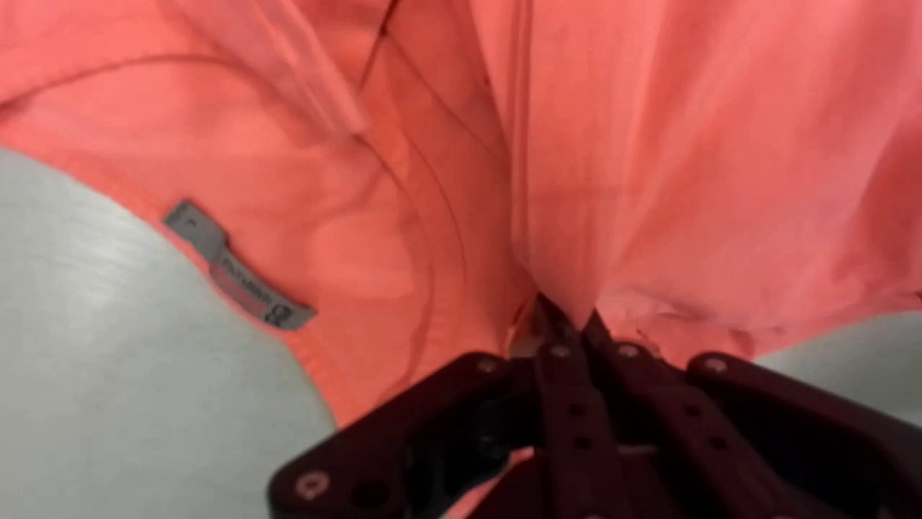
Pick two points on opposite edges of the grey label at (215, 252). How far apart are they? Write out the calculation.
Physical span: about 6.4 cm
Edges: (170, 211), (298, 328)
Span in the image = sqrt((298 - 170)^2 + (328 - 211)^2) = 173 px
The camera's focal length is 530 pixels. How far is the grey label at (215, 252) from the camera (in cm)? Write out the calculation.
Depth = focal length * physical span / span in the image = 530 * 6.4 / 173 = 19.6 cm
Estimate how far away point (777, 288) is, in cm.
20.5
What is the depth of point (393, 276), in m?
0.21
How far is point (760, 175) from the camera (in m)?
0.18
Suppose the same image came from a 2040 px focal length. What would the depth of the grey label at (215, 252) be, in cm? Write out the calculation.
Depth = focal length * physical span / span in the image = 2040 * 6.4 / 173 = 75.5 cm
